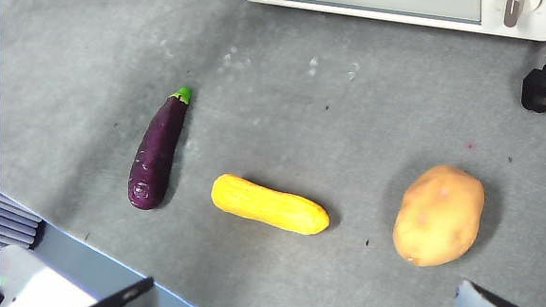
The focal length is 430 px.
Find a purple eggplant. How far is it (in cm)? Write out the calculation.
Pixel: (160, 150)
Edges: (141, 208), (171, 94)
Span in pixels = √((171 - 141)² + (208 - 94)²) = 118 px
Real span ≈ 14.7 cm
Distance from the camera = focal length · real span / span in pixels = 430 · 14.7 / 118 = 53.6 cm
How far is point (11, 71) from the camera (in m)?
0.700
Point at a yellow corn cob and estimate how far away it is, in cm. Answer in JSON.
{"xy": [270, 204], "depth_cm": 41.2}
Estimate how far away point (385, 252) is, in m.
0.394
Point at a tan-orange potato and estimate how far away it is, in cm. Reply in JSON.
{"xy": [439, 216], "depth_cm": 32.9}
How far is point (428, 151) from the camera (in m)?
0.412
